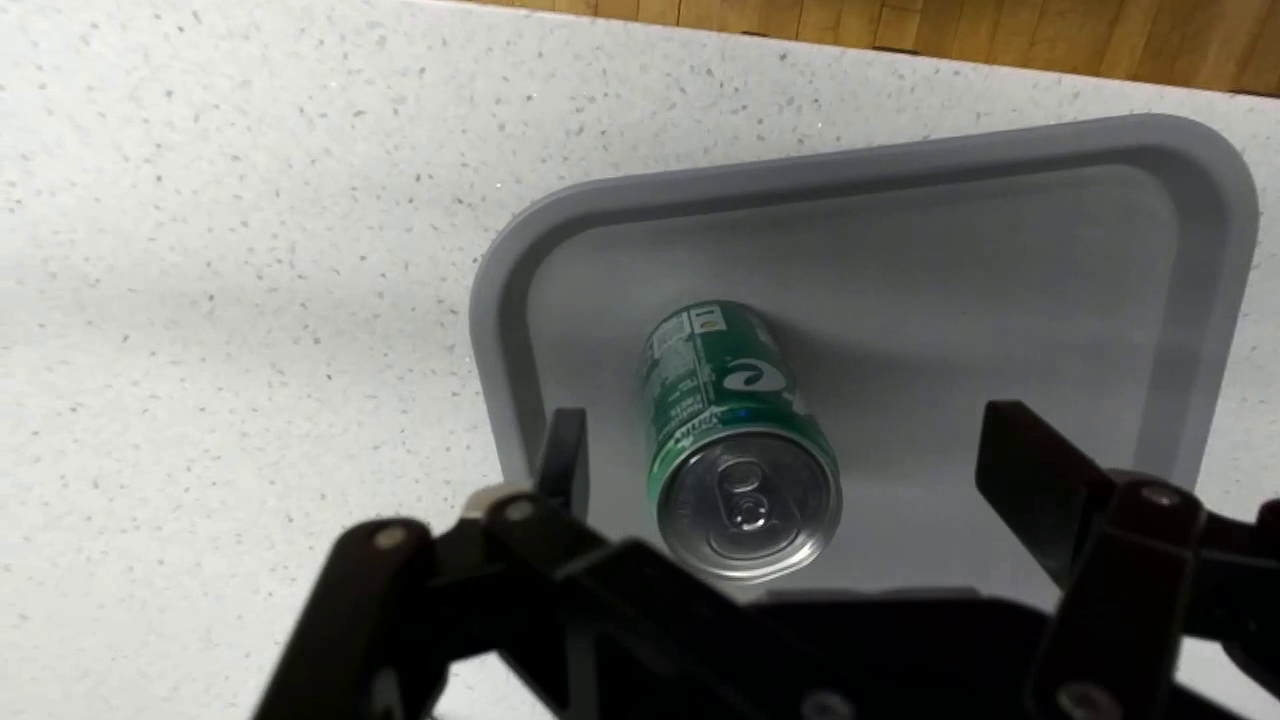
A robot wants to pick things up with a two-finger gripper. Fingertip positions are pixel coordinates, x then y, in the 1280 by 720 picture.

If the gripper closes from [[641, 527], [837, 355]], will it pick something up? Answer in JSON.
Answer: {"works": true}

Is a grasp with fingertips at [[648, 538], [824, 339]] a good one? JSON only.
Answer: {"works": true}

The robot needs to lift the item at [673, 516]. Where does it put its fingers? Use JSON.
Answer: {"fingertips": [[618, 483], [852, 415]]}

